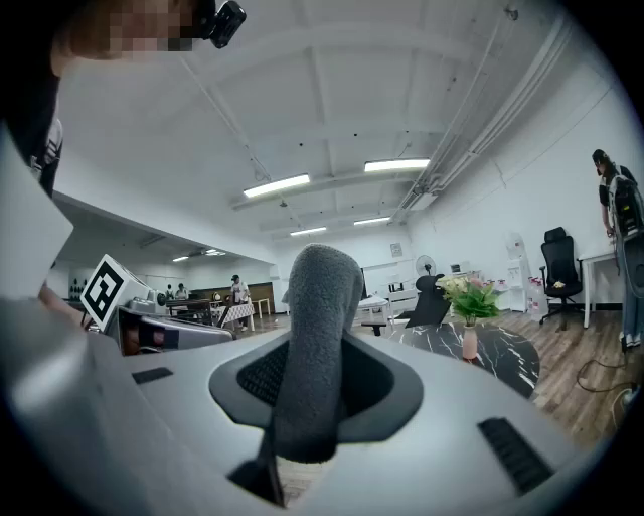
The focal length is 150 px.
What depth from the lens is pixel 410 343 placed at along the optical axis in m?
0.651

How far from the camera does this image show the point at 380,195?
4235 millimetres

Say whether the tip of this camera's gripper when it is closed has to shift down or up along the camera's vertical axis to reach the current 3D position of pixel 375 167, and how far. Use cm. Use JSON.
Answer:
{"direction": "up", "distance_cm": 153.0}

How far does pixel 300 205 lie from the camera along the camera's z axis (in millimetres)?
4344

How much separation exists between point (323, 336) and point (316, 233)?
18.731 ft

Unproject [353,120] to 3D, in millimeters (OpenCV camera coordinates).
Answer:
(557, -2344, 2095)

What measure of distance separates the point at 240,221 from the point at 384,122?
171.85 inches

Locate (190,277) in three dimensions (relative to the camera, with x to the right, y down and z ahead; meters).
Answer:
(-5.900, 0.992, 5.579)

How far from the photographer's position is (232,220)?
12.720 ft

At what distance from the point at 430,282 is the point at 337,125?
2.810 metres

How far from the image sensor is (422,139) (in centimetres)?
238.6

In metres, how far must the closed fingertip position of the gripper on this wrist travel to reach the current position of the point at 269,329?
4.573

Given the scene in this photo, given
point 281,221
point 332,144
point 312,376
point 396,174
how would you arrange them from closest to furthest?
point 312,376 < point 332,144 < point 396,174 < point 281,221

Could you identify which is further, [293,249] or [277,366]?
[293,249]

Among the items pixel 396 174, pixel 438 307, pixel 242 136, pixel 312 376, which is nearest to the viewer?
pixel 312 376

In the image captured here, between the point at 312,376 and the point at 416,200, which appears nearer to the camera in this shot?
the point at 312,376

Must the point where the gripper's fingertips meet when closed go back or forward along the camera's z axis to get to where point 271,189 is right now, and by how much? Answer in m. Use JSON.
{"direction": "forward", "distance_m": 2.429}

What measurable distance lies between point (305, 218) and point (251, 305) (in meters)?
3.235

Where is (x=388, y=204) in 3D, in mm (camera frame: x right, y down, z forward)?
(2281, -1747, 4761)

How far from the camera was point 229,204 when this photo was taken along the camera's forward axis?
12.098 feet

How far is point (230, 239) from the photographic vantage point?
3.749 m

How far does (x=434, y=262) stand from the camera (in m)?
3.787

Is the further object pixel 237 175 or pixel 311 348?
pixel 237 175

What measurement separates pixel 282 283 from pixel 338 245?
8.589 feet

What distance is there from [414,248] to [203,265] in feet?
28.358

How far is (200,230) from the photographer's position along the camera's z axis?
2.802m

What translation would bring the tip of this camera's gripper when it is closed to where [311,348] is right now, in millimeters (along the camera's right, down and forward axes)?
(1, 2, -25)
